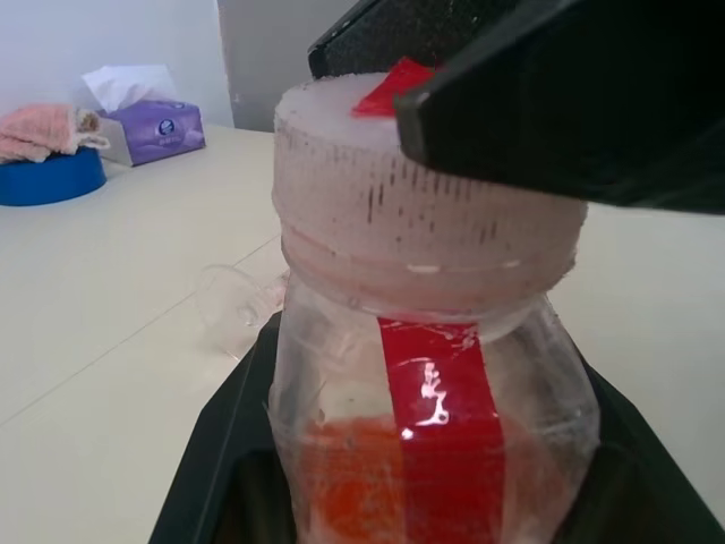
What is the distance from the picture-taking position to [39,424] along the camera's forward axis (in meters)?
0.226

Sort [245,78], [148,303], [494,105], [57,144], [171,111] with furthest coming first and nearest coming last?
[245,78] → [171,111] → [57,144] → [148,303] → [494,105]

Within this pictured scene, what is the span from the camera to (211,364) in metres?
0.266

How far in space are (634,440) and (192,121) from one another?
67.7 cm

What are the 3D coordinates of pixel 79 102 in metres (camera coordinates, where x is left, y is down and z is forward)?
(0.372, -0.227, 0.580)

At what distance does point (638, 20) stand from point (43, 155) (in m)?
0.558

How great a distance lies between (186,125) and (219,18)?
0.269 meters

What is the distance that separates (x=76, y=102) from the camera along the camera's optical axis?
577mm

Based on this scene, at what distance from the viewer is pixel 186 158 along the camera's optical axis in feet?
2.040

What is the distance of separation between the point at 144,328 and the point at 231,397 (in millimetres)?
261

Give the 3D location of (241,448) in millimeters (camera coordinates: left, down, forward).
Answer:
(16, 23, 60)

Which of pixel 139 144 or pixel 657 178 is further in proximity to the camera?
pixel 139 144

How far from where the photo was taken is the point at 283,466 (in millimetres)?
62

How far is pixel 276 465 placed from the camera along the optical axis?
62 mm

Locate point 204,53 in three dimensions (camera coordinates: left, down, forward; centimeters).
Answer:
(27.0, -37.8, 75.5)

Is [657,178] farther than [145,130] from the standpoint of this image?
No

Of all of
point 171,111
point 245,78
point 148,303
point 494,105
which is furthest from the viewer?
point 245,78

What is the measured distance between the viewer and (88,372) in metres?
0.260

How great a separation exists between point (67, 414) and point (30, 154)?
350 mm

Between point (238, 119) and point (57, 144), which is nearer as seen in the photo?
point (57, 144)

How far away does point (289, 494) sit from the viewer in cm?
6.3

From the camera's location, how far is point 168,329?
11.63 inches
